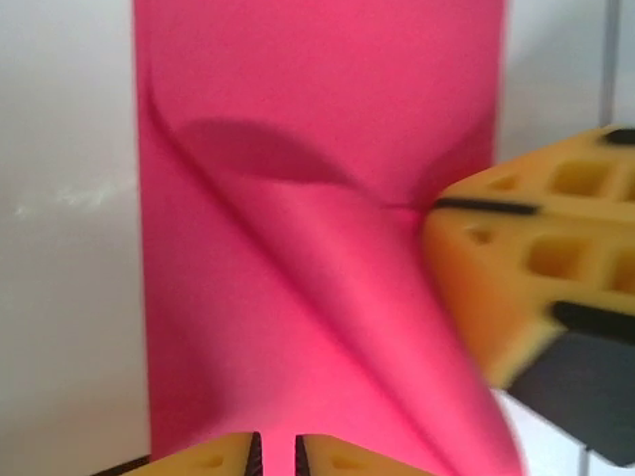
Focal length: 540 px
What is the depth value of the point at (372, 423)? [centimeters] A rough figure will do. 13 cm.
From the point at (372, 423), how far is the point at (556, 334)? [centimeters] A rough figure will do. I get 5 cm.
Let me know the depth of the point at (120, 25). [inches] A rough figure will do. About 3 in from the camera.
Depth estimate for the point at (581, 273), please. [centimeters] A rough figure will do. 10 cm from the camera.
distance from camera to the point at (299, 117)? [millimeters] 106 mm, roughly.
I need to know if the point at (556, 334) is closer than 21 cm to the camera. Yes.
